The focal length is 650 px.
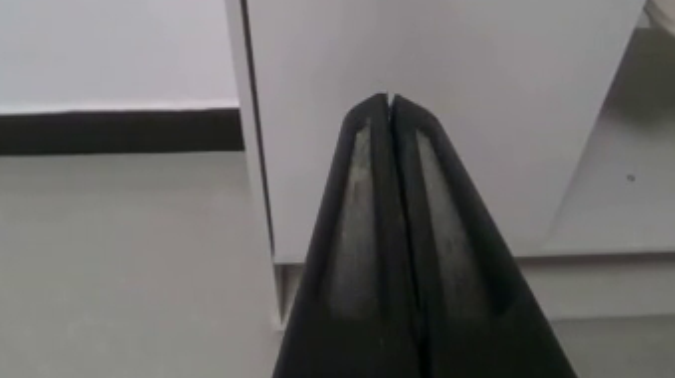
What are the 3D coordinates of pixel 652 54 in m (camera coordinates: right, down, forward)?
(0.291, -0.125, 0.595)

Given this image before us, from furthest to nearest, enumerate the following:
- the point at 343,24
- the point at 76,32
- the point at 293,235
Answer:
1. the point at 76,32
2. the point at 293,235
3. the point at 343,24

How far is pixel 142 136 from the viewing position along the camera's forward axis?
655 millimetres

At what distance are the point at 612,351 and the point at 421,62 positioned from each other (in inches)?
14.46

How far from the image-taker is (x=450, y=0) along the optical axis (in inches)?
12.20

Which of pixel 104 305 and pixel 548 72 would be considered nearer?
pixel 548 72

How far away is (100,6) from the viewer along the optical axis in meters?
0.555

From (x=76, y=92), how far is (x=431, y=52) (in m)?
0.416

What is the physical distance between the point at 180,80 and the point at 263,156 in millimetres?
264

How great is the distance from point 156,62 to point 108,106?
0.075 m

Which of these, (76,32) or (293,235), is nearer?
(293,235)

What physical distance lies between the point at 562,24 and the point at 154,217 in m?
0.442

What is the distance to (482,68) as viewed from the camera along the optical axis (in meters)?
0.345

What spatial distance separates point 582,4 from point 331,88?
13.4 centimetres

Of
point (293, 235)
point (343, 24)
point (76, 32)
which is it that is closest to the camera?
point (343, 24)

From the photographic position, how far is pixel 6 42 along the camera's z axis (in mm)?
577

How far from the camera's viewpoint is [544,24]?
324 mm

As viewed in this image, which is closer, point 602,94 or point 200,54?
point 602,94

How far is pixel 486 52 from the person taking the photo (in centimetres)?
33.7

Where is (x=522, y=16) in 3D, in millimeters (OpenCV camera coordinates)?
(92, -86, 320)

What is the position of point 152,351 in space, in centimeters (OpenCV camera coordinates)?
(-15.9, 13.7, 56.3)

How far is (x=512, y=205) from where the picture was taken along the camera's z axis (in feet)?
1.443

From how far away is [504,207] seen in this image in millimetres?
441
